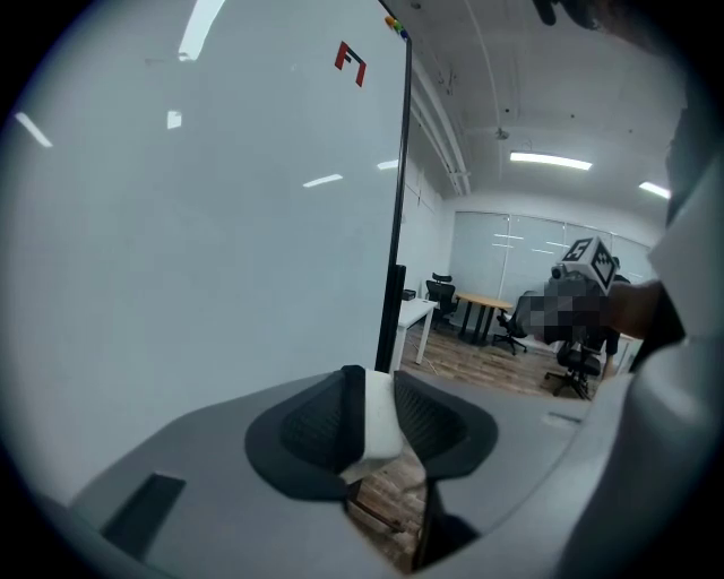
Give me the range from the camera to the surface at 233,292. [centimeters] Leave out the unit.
9.7
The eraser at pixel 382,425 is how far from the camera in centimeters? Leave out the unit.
8.8
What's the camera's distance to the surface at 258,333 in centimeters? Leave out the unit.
11.6
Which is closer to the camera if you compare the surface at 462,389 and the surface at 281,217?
surface at 462,389
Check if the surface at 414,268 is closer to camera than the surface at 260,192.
Nope
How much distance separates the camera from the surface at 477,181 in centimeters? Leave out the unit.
286.2
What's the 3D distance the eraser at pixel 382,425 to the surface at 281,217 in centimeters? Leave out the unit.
15.7
